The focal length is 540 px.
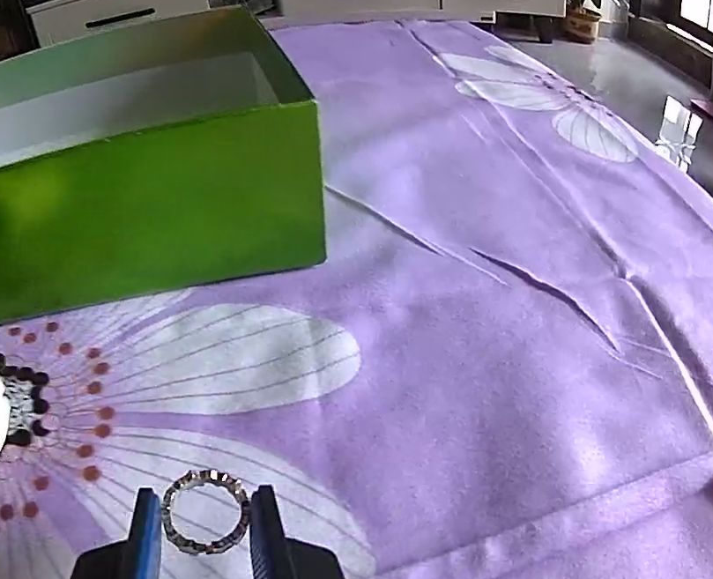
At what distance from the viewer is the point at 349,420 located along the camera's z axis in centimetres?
17.3

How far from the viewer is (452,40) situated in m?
0.509

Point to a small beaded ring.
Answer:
(206, 511)

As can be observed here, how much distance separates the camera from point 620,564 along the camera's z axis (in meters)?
0.137

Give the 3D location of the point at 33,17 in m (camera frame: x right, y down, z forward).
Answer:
(-0.985, -0.968, 1.420)

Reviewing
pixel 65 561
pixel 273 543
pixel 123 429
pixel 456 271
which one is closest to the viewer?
pixel 273 543

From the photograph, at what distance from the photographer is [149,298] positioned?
0.214 m

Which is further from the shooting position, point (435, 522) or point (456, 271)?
point (456, 271)

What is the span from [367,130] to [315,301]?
15.8 centimetres

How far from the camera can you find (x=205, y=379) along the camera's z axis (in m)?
0.183

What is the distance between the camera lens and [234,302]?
0.213 meters

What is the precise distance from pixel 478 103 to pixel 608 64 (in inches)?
83.81

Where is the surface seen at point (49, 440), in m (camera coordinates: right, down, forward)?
(-0.104, 0.051, 0.160)

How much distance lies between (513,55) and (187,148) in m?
0.415

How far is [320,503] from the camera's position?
0.150 meters

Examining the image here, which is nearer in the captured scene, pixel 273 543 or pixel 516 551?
pixel 273 543

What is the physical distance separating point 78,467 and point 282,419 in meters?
0.070

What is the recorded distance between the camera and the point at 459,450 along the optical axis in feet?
0.545
